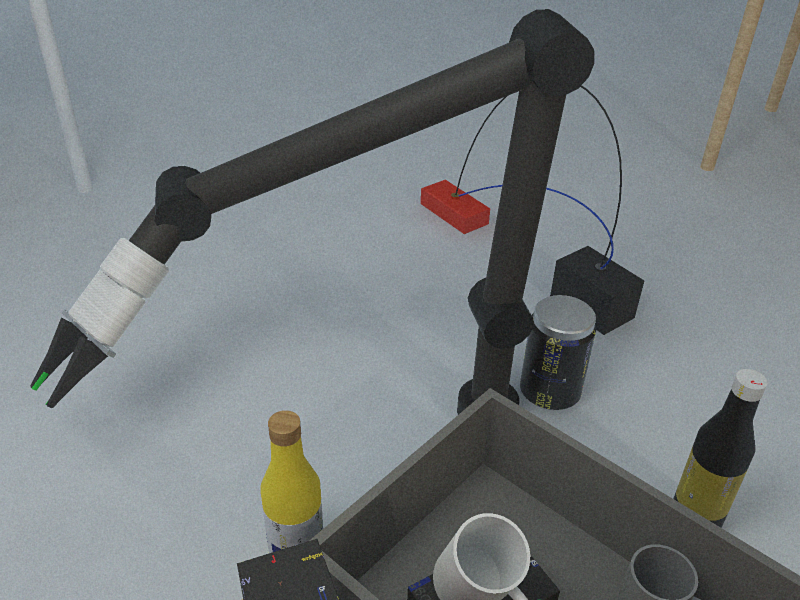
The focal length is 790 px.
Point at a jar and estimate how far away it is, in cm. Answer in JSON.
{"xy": [558, 352], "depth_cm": 100.7}
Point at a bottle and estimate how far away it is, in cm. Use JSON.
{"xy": [289, 487], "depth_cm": 76.3}
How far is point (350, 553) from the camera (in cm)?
82.1
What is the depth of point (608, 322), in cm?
118.8
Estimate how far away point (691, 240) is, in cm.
141.7
